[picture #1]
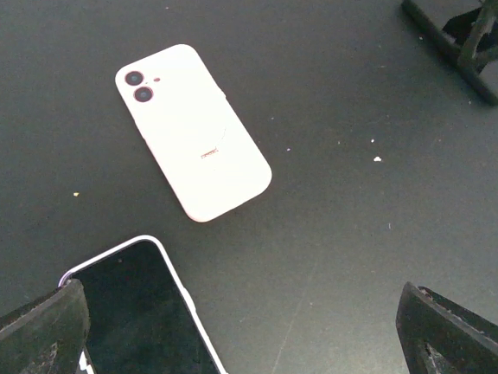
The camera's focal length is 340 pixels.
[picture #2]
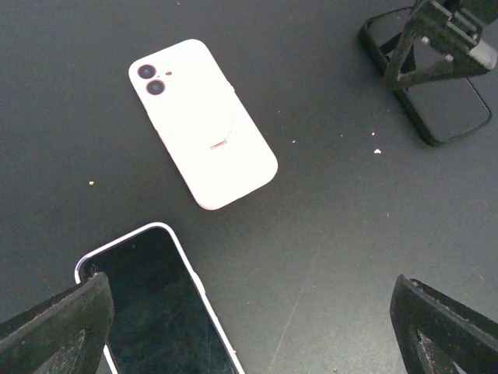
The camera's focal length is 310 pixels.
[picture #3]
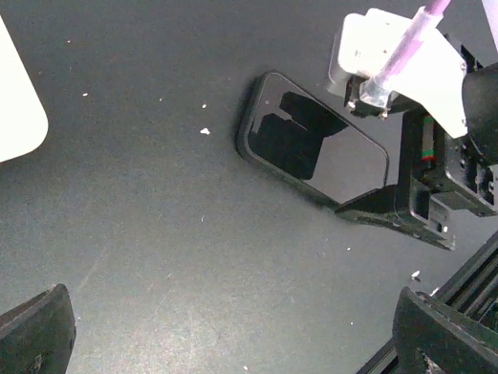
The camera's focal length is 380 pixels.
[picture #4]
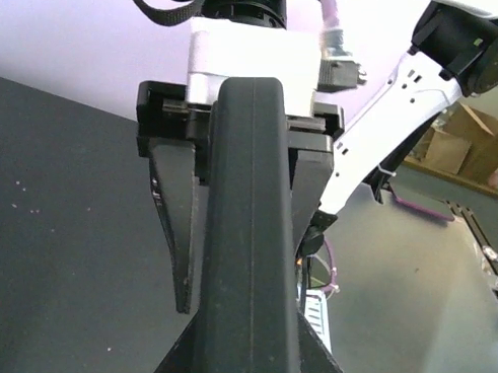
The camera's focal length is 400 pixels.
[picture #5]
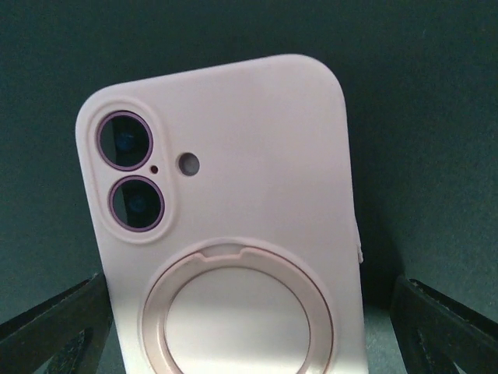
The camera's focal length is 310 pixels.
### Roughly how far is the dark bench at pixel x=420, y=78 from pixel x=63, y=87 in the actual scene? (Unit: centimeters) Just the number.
10.8

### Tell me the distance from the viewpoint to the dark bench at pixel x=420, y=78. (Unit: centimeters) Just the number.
8.7

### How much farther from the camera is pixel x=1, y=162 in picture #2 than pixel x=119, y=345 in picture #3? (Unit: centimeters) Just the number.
3.4

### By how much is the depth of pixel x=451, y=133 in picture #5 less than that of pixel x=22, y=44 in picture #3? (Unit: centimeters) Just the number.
10.9

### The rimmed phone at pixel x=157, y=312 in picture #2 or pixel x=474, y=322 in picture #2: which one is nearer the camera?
pixel x=474, y=322 in picture #2

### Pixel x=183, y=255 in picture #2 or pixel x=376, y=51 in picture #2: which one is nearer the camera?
pixel x=183, y=255 in picture #2

